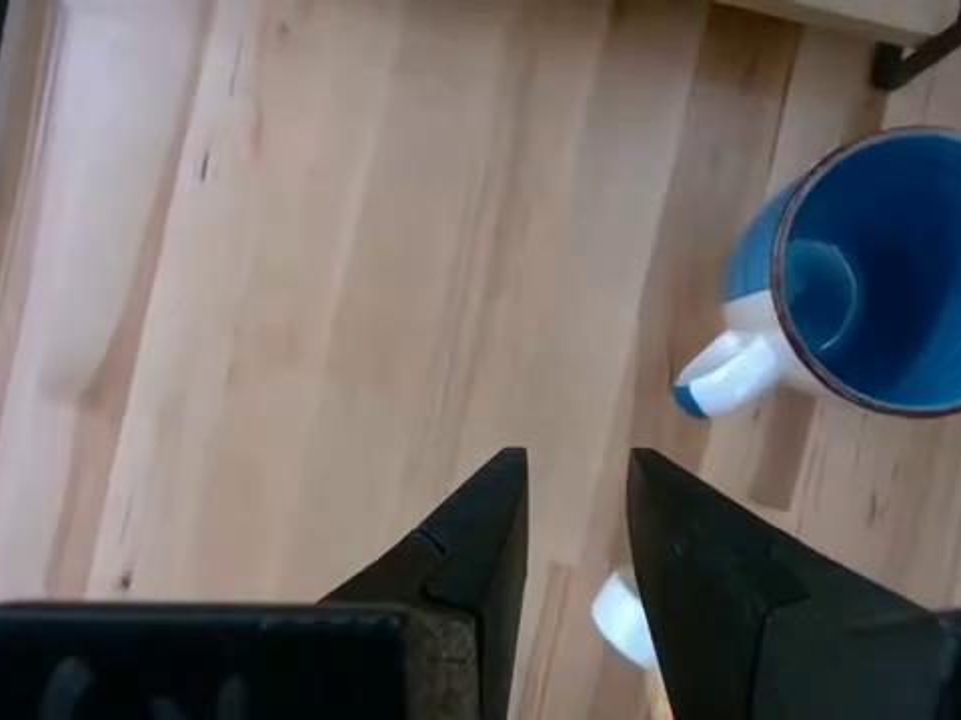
1. To swap the handle at x=733, y=371 and the mug at x=897, y=287, which way should someone at the camera slide the mug at x=897, y=287, left or right? Answer in JSON.
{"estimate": "left"}
2. Was the camera aimed too far left to have the mug at x=897, y=287 centred? Answer in JSON.
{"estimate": "yes"}
3. To close the sideways distance to the handle at x=733, y=371, should the arm shift right or left as seen by the wrist camera? Answer in JSON.
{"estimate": "right"}
